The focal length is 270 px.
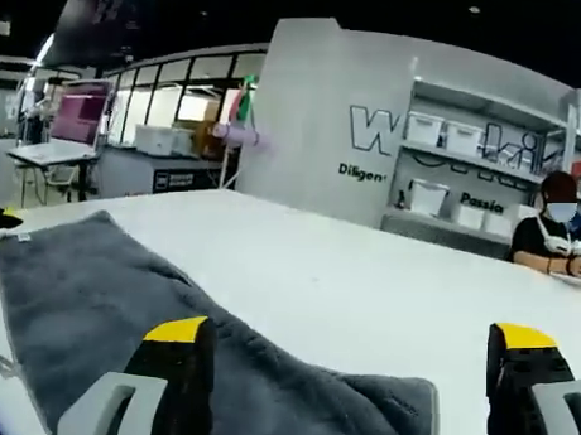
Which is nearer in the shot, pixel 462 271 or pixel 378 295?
pixel 378 295

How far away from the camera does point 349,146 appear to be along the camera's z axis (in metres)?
2.647

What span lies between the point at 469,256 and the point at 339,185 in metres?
1.994

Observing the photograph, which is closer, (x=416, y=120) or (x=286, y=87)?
(x=416, y=120)

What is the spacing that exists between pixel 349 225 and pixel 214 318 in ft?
2.600

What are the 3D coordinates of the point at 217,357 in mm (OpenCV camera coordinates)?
(-84, 149, 253)

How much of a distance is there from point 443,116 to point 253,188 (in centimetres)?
218.1

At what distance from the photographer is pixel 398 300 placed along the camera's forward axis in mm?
451

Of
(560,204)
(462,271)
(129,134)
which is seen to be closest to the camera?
(462,271)

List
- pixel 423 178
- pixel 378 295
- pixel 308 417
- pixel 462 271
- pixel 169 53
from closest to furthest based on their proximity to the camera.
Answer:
pixel 308 417 → pixel 378 295 → pixel 462 271 → pixel 423 178 → pixel 169 53

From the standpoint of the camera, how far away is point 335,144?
2.700 m

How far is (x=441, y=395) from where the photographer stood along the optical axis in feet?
0.712

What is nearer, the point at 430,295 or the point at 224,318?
the point at 224,318

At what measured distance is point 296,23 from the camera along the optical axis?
2559 mm

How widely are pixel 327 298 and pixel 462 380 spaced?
257mm

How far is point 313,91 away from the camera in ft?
8.638

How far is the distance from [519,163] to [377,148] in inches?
60.97

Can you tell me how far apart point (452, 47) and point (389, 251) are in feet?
8.819

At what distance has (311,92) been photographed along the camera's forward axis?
264.4 centimetres

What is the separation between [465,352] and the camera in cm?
29.2

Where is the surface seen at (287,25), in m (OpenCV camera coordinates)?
(-0.158, -2.260, 2.595)

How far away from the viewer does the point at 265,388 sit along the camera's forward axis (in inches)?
8.72

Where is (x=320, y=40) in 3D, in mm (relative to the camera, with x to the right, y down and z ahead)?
(240, -1970, 2511)
